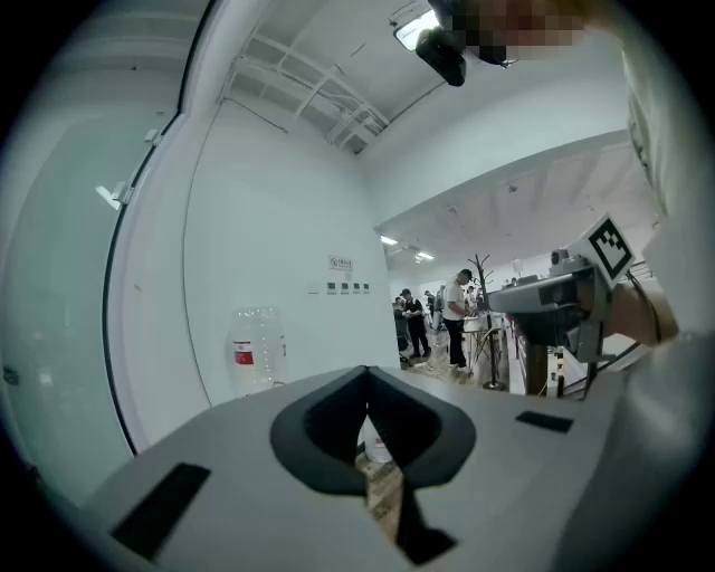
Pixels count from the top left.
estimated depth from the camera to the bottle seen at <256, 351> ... 2.1 ft
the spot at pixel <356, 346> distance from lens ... 4.5 ft
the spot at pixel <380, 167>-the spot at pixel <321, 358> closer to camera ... The spot at pixel <321, 358>
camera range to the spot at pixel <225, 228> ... 2.6 ft
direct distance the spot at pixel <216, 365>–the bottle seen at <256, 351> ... 1.0 ft
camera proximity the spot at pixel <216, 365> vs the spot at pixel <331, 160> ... The spot at pixel <216, 365>
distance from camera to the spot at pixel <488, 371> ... 6.9 ft
